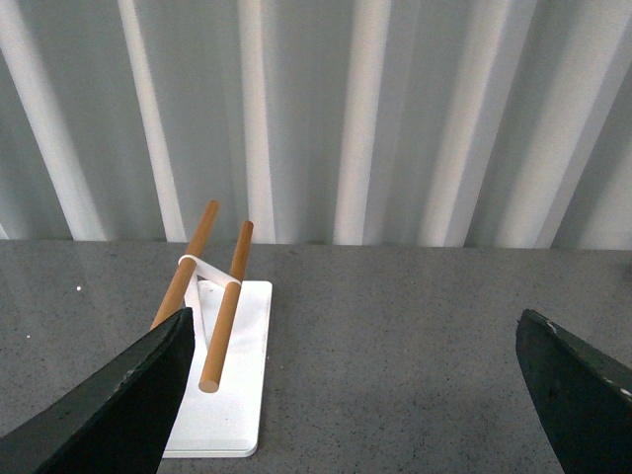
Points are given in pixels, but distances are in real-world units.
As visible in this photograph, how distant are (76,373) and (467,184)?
1.931 feet

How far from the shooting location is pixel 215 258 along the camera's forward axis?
2.096 ft

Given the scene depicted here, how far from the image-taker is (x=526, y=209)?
66.0cm

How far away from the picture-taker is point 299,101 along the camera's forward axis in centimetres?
56.2

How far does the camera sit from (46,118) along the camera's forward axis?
541mm

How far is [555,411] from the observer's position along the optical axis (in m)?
0.085

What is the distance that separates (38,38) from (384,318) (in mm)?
573

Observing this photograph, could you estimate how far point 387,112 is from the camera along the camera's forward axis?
565 mm

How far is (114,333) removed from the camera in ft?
1.582

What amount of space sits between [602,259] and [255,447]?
667 mm

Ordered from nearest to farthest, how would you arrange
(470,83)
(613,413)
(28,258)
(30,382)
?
(613,413), (30,382), (470,83), (28,258)

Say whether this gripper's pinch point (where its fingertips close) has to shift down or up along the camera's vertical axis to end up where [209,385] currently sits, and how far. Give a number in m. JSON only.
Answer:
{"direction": "down", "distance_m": 0.083}

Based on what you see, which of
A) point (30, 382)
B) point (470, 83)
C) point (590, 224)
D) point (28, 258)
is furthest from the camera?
point (590, 224)

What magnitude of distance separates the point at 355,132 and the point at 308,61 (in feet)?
0.383

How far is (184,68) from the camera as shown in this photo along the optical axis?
0.535m

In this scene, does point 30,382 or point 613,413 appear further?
point 30,382

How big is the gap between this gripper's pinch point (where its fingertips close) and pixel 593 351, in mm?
54

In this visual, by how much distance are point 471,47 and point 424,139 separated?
141 millimetres

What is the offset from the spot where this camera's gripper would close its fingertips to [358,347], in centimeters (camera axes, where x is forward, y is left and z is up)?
(38.0, -4.4, -10.6)

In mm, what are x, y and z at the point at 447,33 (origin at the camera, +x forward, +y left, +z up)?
(520, -176, 280)

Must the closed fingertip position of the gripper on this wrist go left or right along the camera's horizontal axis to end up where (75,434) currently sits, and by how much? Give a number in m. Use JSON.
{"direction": "left", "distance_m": 0.045}

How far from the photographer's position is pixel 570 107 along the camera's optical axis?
563 mm

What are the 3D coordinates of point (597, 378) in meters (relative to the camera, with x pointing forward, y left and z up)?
(0.074, -0.053, -0.026)

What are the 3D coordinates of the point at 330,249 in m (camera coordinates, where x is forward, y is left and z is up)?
(0.670, -0.025, -0.010)

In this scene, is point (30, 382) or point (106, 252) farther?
point (106, 252)

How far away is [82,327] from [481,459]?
474 millimetres

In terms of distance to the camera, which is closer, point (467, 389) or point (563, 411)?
point (563, 411)
